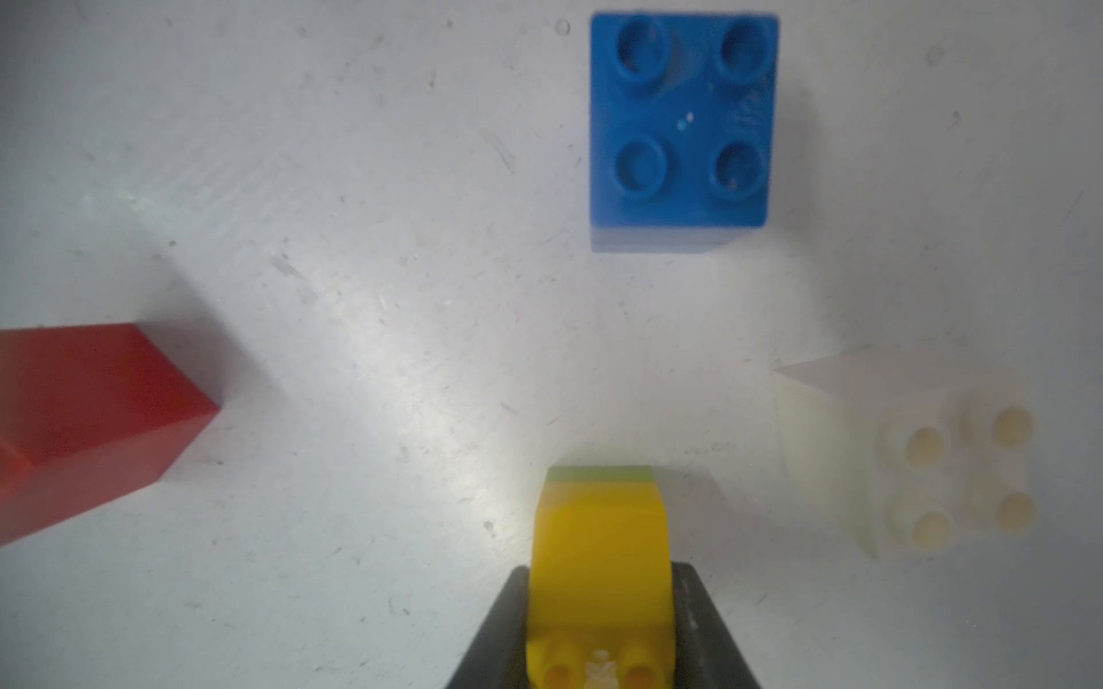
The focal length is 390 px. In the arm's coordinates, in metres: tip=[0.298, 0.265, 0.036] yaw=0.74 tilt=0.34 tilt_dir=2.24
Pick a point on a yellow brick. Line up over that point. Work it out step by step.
Yellow brick: at (599, 536)
Going straight down, the gripper lands at: (582, 575)
Offset right in the image: about 0.003 m
Offset up in the image: about 0.015 m
Image right, in the arm's axes = (cos(yaw), sin(yaw)) = (cos(0.74), sin(0.74)) = (0.738, 0.674)
Image up, in the arm's axes = (-sin(yaw), cos(yaw)) = (-0.674, 0.738)
Move = offset right * image right + offset up * image up = 0.003 * (0.738, 0.674) + 0.015 * (-0.674, 0.738) = (-0.008, 0.013) m
Goal = tip + move = (0.298, 0.265) + (-0.008, 0.013) = (0.290, 0.278) m
Length of the move = sqrt((-0.008)^2 + 0.013^2) = 0.015 m
Lined up to begin with (within 0.02 m)? 0.015 < 0.02, so yes
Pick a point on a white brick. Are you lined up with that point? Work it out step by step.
White brick: at (907, 453)
Going straight down, the gripper lands at: (582, 575)
Offset right in the image: about 0.059 m
Offset up in the image: about 0.037 m
Image right, in the arm's axes = (cos(yaw), sin(yaw)) = (cos(0.74), sin(0.74)) = (0.738, 0.674)
Image up, in the arm's axes = (-sin(yaw), cos(yaw)) = (-0.674, 0.738)
Move = offset right * image right + offset up * image up = 0.059 * (0.738, 0.674) + 0.037 * (-0.674, 0.738) = (0.019, 0.067) m
Goal = tip + move = (0.298, 0.265) + (0.019, 0.067) = (0.317, 0.332) m
Length of the move = sqrt(0.019^2 + 0.067^2) = 0.070 m
Lined up (within 0.02 m)? 0.070 >= 0.02, so no
